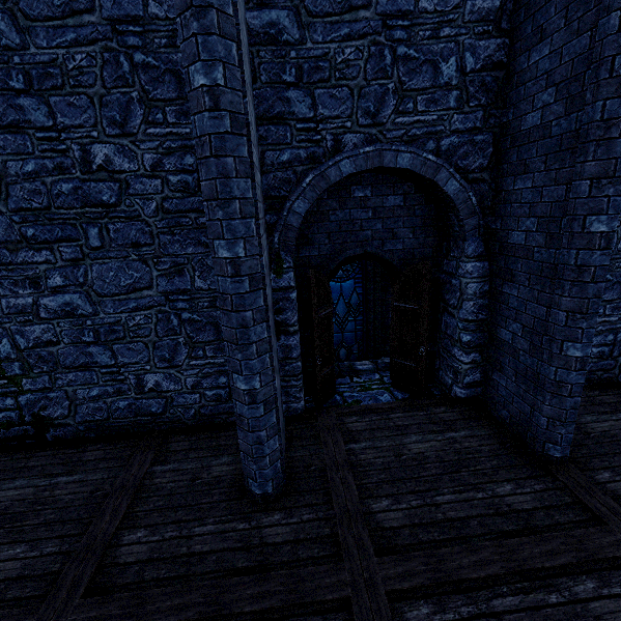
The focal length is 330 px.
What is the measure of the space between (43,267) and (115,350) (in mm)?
1580

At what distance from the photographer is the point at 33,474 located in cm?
502

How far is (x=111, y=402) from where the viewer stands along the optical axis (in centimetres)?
564

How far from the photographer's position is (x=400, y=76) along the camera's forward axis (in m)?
4.67

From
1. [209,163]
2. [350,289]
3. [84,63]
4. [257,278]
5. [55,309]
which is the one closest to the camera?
[209,163]

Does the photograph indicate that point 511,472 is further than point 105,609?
Yes

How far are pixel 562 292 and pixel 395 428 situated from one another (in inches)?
123

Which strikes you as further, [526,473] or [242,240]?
[526,473]

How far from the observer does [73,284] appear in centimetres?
507

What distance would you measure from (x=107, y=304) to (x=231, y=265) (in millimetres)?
2992

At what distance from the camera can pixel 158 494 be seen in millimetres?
4502

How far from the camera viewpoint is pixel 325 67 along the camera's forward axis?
4.57m

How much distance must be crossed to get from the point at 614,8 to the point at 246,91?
3603 mm

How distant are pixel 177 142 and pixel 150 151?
1.30 ft

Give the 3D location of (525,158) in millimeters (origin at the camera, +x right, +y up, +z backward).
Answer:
(2912, 2060, -4516)

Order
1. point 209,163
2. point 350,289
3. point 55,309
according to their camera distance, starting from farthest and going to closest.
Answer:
point 350,289 → point 55,309 → point 209,163

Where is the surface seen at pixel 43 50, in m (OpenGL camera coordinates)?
(-3.37, 3.27, -4.27)

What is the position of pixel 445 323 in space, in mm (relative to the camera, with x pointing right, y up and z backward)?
(2550, -265, -6249)

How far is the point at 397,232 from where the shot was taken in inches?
234

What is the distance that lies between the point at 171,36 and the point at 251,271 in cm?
341

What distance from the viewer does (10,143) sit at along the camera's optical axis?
4.51 metres

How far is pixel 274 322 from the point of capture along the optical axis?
16.4 ft
